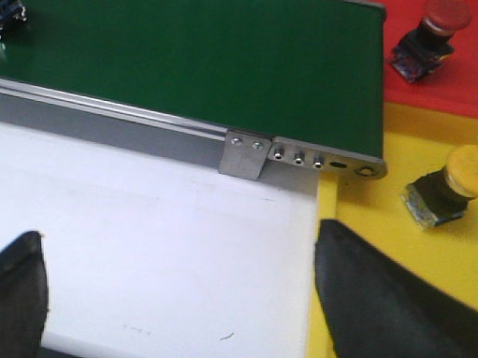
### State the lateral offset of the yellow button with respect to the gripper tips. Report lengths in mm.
Right by 192mm

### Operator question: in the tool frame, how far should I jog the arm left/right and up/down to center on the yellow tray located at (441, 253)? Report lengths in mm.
Right by 201mm / down by 138mm

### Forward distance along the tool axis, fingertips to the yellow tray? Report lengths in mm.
~198mm

